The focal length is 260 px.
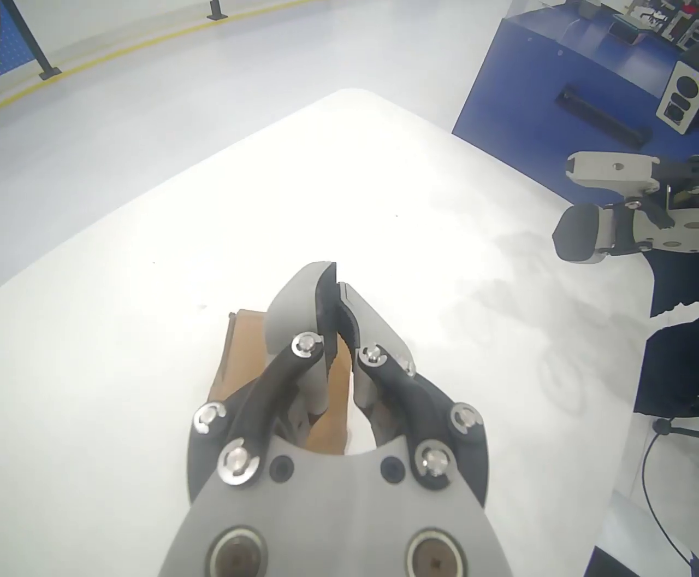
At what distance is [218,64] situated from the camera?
1831 mm

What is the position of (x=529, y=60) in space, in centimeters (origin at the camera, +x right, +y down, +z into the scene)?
(28.9, -34.4, 36.2)

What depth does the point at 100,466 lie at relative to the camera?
194 millimetres

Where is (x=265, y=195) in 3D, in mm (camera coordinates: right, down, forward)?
(-96, -121, 339)

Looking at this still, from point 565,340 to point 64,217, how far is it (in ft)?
6.007

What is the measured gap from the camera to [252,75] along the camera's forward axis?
1795 mm

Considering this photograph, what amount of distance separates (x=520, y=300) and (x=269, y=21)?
3.256 m

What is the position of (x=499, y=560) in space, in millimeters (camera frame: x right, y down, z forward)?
(30, 52, 45)

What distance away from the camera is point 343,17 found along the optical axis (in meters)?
2.410

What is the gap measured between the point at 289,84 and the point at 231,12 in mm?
1360

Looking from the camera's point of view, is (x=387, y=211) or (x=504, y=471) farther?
(x=387, y=211)

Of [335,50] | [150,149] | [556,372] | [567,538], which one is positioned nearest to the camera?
[567,538]

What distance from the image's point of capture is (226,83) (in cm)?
172.2

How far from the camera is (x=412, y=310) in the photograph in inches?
11.11

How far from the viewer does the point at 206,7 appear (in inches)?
81.41

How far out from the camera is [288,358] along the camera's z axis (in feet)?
0.294

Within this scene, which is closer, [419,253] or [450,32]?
[419,253]

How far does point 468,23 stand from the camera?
271.9 centimetres

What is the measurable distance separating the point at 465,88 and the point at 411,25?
1.223 m

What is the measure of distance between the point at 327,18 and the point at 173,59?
5.019ft

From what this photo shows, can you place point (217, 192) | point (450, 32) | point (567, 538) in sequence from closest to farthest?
point (567, 538) < point (217, 192) < point (450, 32)

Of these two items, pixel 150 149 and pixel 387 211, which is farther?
pixel 150 149

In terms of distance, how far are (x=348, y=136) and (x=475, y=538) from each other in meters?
0.466
